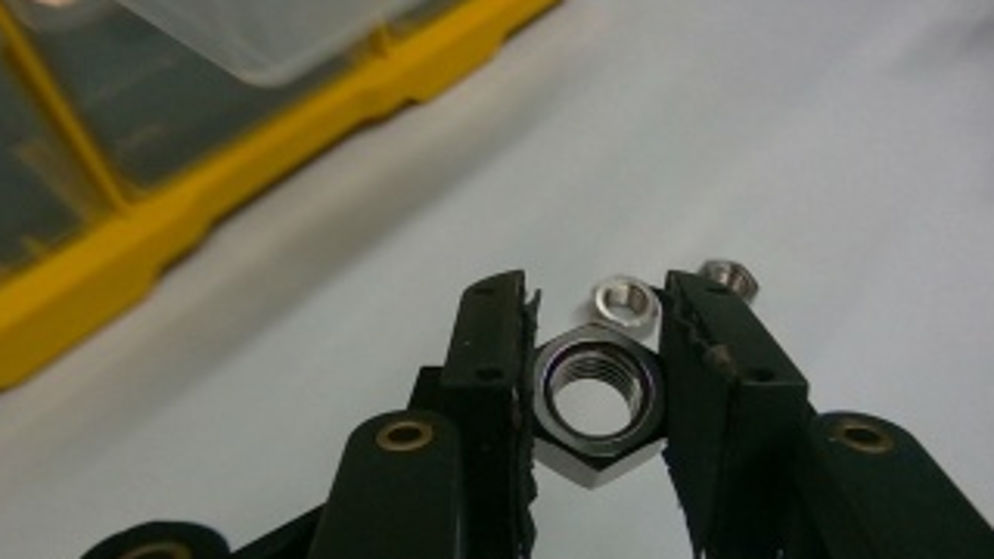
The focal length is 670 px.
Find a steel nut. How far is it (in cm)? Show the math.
Location: (591, 352)
Opposite edges: (597, 327), (597, 486)
Size in pixels = 486 - 327 = 159 px
Real size: about 2.5 cm
Distance from the camera = focal length * real size / size in pixels = 670 * 2.5 / 159 = 10.5 cm
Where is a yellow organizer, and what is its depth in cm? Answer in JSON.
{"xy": [57, 175], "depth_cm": 19.8}
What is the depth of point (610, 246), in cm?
25.0
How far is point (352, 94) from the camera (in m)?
0.265
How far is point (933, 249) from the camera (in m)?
0.254
